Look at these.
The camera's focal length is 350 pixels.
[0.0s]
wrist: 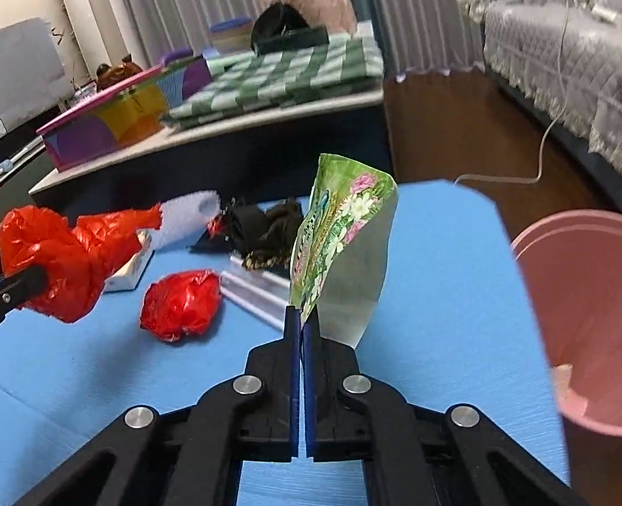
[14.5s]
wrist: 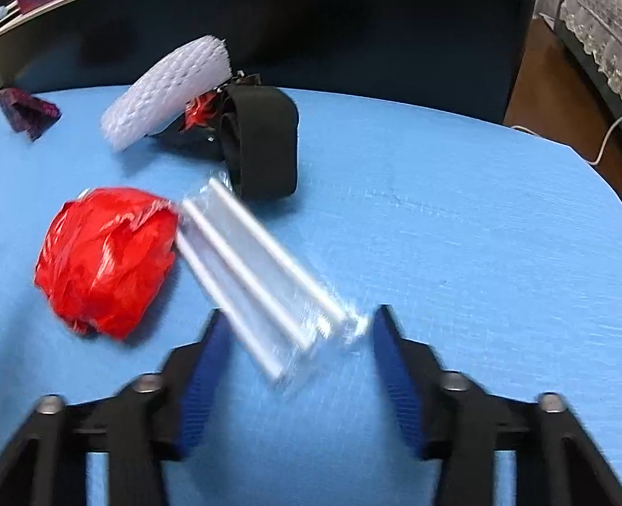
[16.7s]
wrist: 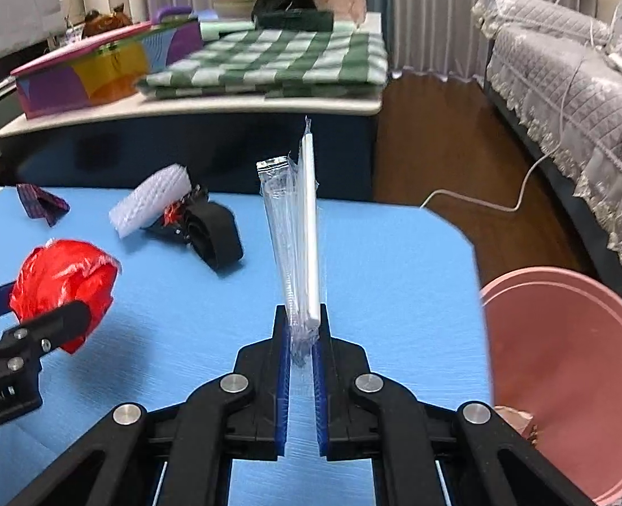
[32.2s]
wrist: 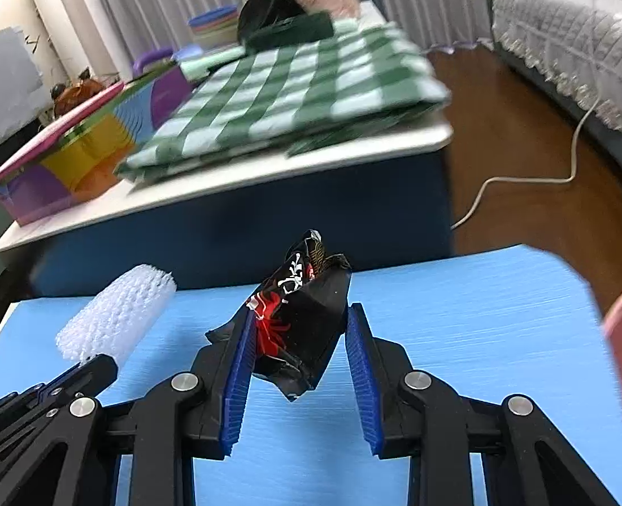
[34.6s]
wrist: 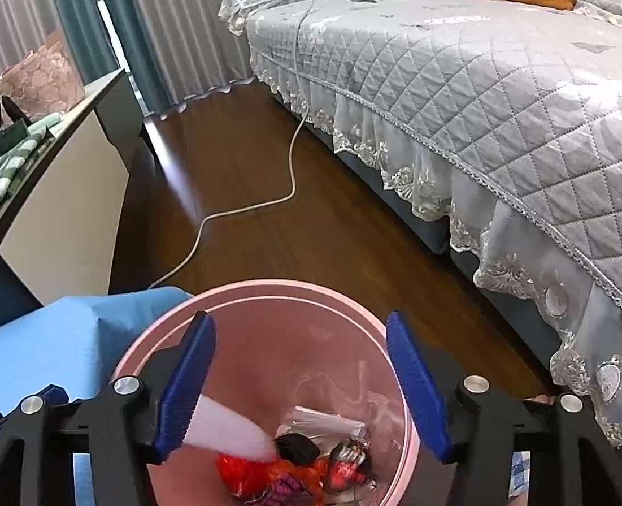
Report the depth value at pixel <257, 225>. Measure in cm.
82.3
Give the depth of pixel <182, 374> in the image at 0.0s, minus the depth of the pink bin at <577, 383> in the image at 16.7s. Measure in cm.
-7.2
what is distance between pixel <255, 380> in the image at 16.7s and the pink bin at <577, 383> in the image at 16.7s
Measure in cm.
42.9
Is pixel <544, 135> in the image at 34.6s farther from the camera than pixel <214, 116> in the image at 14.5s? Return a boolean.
true
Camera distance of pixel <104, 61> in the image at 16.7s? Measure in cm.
30.8
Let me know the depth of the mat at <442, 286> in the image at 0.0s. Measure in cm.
24.2
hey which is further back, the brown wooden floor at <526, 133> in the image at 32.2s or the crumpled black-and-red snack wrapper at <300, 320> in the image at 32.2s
brown wooden floor
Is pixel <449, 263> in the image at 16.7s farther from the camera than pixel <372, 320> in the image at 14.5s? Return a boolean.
true
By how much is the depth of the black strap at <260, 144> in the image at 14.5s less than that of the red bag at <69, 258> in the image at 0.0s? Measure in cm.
5.7
